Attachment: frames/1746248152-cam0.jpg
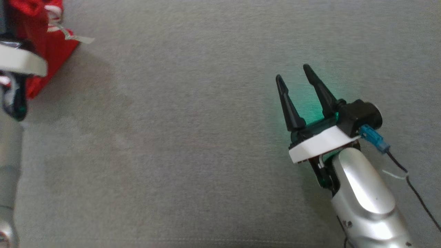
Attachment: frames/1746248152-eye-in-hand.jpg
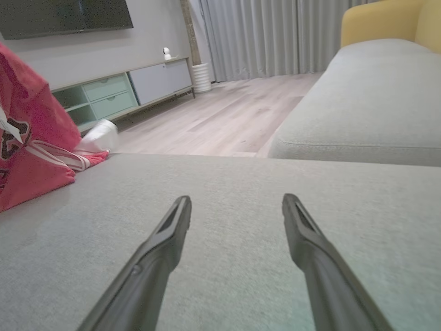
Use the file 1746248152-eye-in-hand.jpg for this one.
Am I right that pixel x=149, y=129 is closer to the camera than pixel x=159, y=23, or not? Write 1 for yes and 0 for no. 1
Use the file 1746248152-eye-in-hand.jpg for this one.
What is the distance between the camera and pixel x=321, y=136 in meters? 0.45 m.
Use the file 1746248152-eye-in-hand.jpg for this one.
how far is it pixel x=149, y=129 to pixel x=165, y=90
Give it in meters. 0.70 m.
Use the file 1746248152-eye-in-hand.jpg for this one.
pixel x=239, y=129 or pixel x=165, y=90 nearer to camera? Pixel x=239, y=129.
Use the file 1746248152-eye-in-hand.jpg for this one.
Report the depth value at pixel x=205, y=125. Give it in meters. 1.86 m.
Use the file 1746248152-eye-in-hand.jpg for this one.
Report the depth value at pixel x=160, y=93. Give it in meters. 2.53 m.
